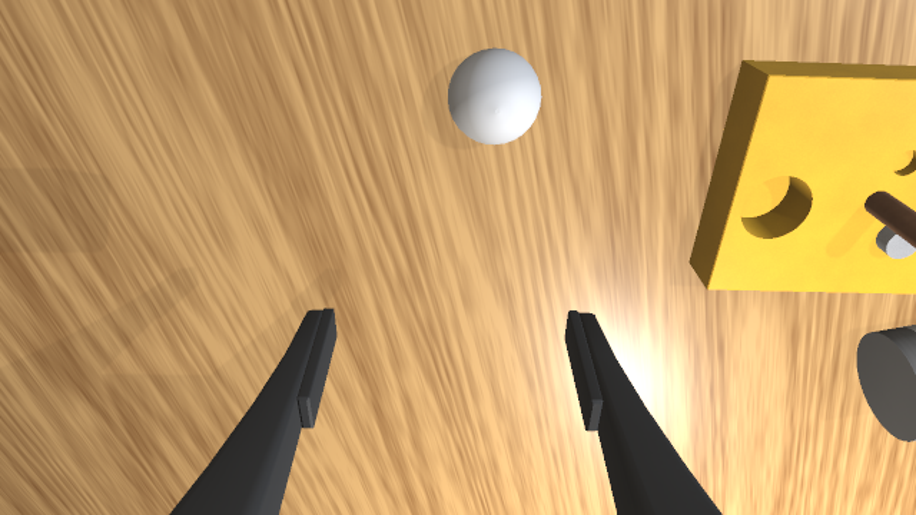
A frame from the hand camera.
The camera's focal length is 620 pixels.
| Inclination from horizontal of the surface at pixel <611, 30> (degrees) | 0 |
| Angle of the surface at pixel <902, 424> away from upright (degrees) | 0 |
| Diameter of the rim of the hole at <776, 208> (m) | 0.032 |
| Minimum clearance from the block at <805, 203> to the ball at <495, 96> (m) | 0.092 |
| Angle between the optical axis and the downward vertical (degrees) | 31 |
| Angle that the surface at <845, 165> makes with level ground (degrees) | 0 |
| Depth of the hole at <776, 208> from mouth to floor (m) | 0.022 |
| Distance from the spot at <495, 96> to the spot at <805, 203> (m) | 0.160 |
